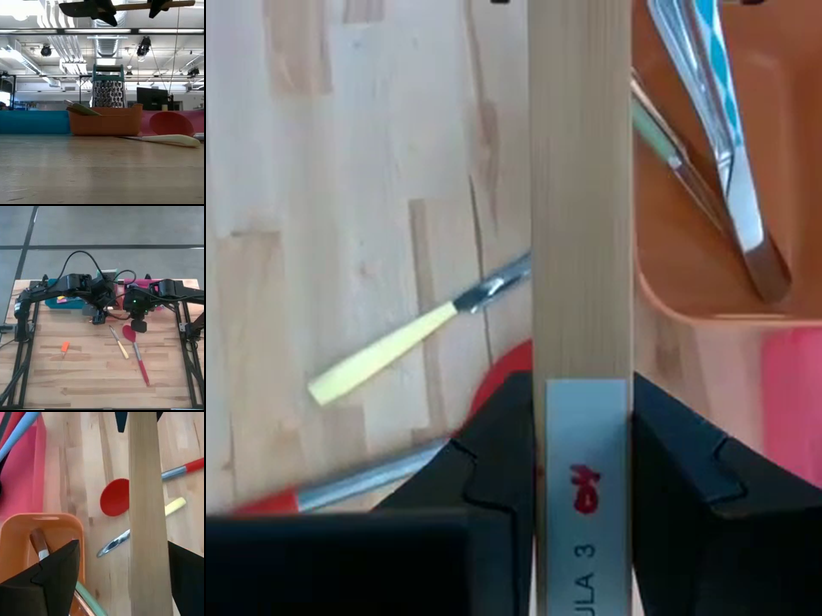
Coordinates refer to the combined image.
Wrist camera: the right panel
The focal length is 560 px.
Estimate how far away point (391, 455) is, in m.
0.371
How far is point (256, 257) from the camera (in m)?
0.376
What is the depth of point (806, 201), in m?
0.375
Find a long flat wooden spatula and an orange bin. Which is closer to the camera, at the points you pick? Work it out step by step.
Long flat wooden spatula: at (583, 172), depth ≈ 8.7 cm
Orange bin: at (762, 189), depth ≈ 38.6 cm
Depths: 8.7 < 38.6
Closer: long flat wooden spatula
